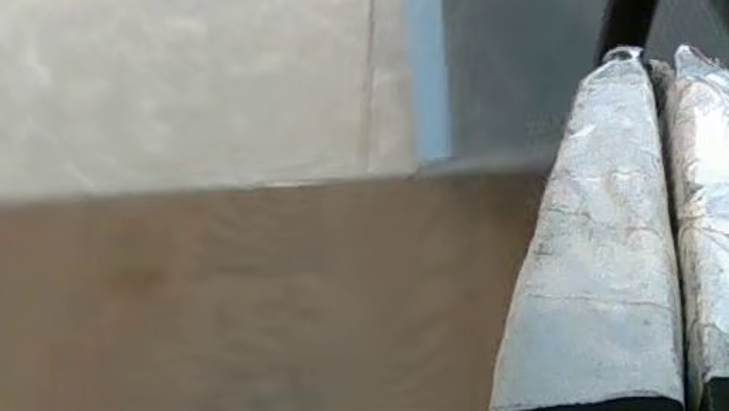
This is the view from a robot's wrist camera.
Q: Less than 2000 millimeters between the lens and the surface at <479, 30>?
a) No b) Yes
A: b) Yes
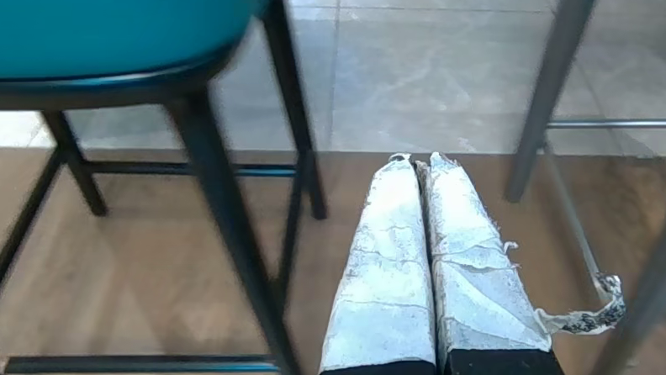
Q: Less than 200 millimeters between the lens and the surface at <127, 97>?
a) Yes b) No
A: b) No
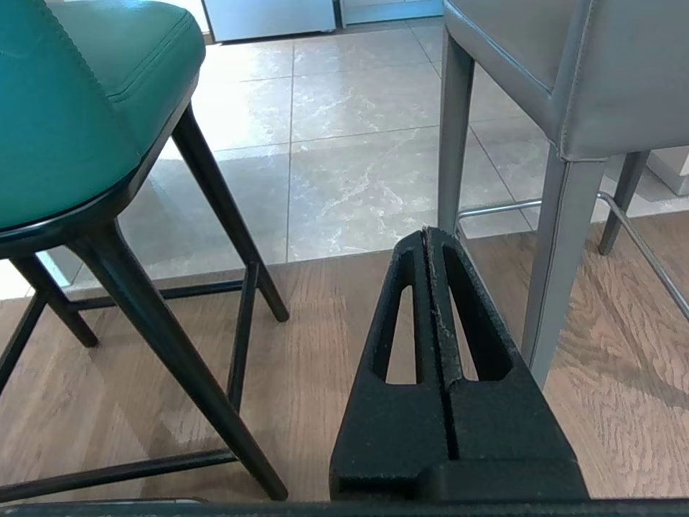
Q: Less than 800 millimeters between the lens and the surface at <587, 161>?
a) No b) Yes
A: b) Yes
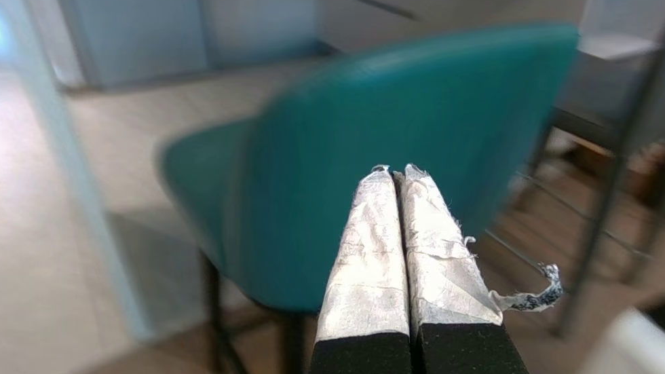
Q: Less than 150 millimeters between the lens and the surface at <459, 93>?
a) Yes b) No
A: b) No
